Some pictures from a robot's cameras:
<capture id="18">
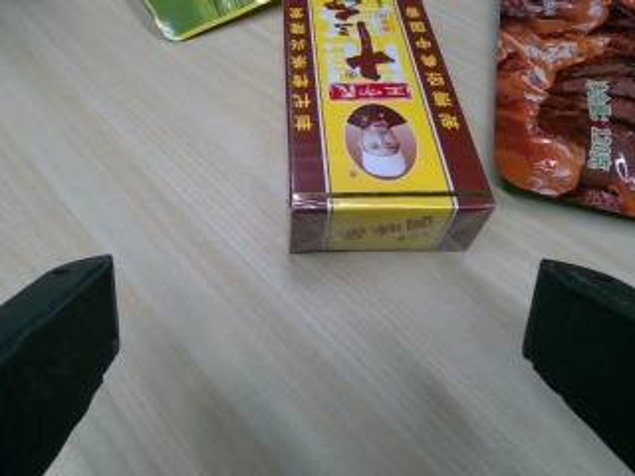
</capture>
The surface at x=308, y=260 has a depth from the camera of 5.5 inches.
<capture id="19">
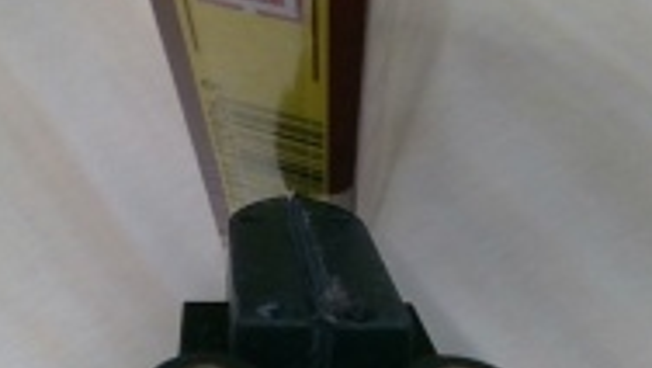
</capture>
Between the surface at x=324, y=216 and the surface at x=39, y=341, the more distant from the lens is the surface at x=39, y=341.
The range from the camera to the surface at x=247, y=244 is 3.4 inches.
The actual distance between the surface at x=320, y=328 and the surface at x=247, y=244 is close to 0.7 inches.
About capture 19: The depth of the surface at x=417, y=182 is 5.5 inches.
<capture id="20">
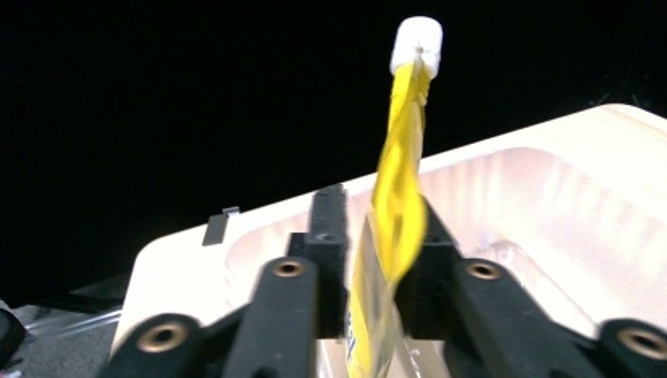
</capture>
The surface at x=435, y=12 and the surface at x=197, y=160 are 26.7 inches apart.
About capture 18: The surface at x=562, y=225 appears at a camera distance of 6.1 inches.
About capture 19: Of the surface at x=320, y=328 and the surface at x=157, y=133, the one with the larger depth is the surface at x=157, y=133.
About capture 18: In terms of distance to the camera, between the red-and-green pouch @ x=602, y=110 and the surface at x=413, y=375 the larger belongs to the red-and-green pouch @ x=602, y=110.
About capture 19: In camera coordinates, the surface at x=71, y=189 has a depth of 5.4 inches.
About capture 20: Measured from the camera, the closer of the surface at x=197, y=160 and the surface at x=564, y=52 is the surface at x=197, y=160.
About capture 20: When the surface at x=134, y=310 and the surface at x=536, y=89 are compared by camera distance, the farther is the surface at x=536, y=89.
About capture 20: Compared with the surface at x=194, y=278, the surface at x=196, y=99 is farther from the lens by 17.9 inches.
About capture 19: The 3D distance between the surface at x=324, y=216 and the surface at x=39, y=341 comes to 2.4 inches.
